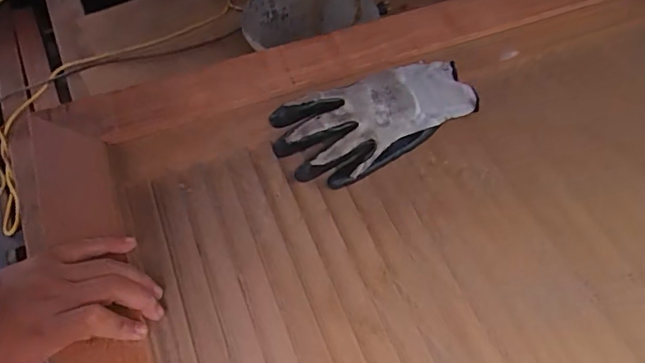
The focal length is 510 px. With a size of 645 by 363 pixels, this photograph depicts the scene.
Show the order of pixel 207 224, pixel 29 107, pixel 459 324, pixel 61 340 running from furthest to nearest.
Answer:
pixel 29 107 → pixel 207 224 → pixel 459 324 → pixel 61 340

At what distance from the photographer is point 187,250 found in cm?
47.2

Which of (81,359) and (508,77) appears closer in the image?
(81,359)

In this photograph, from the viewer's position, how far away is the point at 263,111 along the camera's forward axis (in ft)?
1.769

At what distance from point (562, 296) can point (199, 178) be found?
1.164 ft

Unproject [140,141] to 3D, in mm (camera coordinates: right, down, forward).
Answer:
(-186, -41, 523)

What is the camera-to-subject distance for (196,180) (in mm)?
520

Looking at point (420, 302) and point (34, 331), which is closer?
point (34, 331)

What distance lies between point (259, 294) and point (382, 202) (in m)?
0.146

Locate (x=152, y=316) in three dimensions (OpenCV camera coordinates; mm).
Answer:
(-138, 110, 416)

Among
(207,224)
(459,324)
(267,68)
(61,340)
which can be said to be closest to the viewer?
(61,340)

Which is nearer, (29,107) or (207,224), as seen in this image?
(207,224)

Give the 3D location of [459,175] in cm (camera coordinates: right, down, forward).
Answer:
(13.6, -0.6, 50.9)

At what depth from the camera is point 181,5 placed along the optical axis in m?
1.337

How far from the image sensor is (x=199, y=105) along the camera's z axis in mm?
540

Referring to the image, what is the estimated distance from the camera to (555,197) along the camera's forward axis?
49.3cm

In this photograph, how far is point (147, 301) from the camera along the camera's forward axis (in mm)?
412

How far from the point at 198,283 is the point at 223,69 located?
0.248 meters

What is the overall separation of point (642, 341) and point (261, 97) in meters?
0.414

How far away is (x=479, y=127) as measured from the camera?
537 mm

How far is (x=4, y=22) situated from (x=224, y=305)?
1.568m

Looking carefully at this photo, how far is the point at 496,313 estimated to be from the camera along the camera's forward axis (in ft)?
1.421

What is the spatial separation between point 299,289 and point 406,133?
19.3cm
